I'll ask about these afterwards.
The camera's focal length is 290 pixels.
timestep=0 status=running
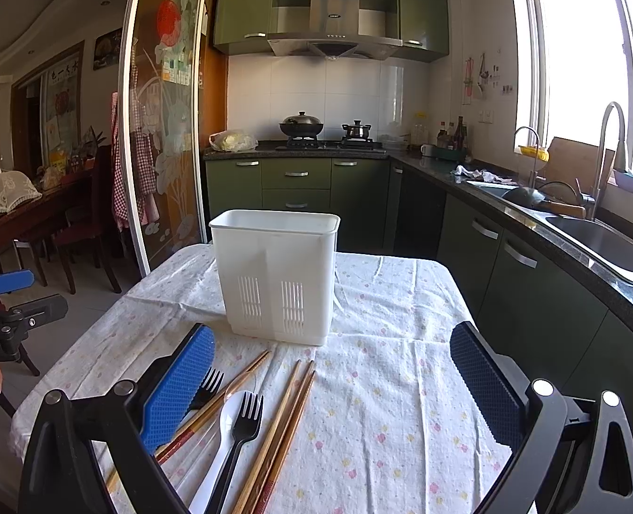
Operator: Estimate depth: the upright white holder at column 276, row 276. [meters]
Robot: 0.320
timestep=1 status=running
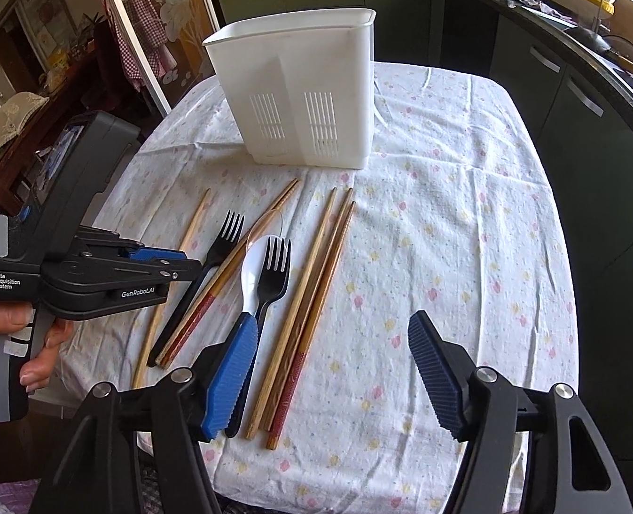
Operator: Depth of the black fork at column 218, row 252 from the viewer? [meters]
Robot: 0.267
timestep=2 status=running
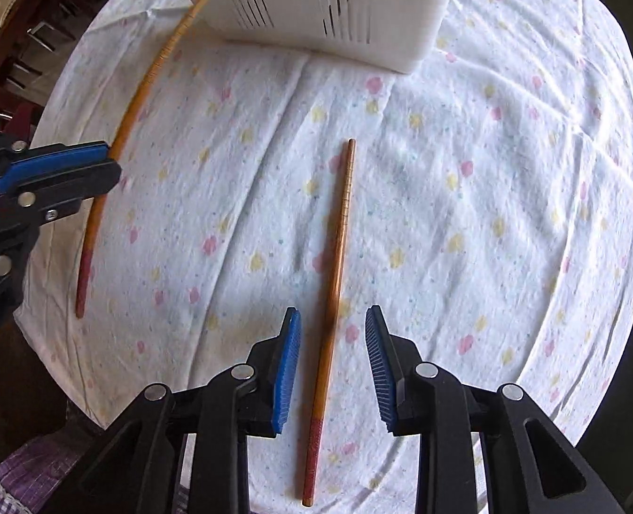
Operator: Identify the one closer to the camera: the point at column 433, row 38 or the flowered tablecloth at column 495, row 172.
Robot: point at column 433, row 38
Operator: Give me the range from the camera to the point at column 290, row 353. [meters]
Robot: 0.096
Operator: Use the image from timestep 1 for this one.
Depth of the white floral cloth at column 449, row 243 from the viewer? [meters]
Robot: 0.239
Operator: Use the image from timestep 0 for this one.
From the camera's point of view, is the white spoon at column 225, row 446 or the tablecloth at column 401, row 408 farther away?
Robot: tablecloth
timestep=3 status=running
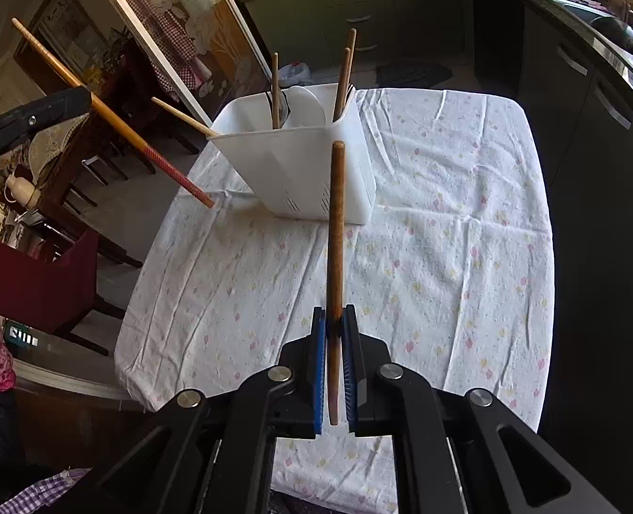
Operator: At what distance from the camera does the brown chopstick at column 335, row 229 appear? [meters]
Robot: 0.119
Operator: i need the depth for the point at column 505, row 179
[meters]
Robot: 0.299
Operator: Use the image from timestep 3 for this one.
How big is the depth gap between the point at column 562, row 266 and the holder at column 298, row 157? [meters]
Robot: 0.356
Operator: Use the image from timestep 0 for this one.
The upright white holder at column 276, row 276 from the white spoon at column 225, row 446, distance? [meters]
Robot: 0.191
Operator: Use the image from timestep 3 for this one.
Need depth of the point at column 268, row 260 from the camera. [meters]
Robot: 0.362
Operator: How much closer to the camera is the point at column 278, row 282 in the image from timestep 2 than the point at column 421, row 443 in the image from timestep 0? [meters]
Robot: 0.079
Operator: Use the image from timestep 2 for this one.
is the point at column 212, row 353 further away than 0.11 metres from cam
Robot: Yes.
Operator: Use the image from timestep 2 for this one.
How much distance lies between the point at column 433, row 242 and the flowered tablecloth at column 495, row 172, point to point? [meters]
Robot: 0.054
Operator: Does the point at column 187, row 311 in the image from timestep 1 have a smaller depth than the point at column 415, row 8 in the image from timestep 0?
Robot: Yes.
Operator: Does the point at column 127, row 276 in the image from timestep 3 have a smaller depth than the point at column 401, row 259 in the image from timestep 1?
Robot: No.
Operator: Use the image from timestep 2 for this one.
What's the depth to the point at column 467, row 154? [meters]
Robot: 0.129
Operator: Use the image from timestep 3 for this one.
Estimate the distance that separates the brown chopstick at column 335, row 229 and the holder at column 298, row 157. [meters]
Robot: 0.151
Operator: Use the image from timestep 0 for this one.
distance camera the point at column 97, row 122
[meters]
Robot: 2.054
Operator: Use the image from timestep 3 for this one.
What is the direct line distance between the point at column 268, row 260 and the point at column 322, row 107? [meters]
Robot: 0.196
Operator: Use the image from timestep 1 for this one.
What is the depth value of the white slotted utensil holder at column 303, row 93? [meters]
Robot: 0.218
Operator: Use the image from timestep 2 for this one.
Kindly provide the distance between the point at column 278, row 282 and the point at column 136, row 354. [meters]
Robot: 0.117
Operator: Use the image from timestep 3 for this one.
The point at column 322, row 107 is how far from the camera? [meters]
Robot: 0.246
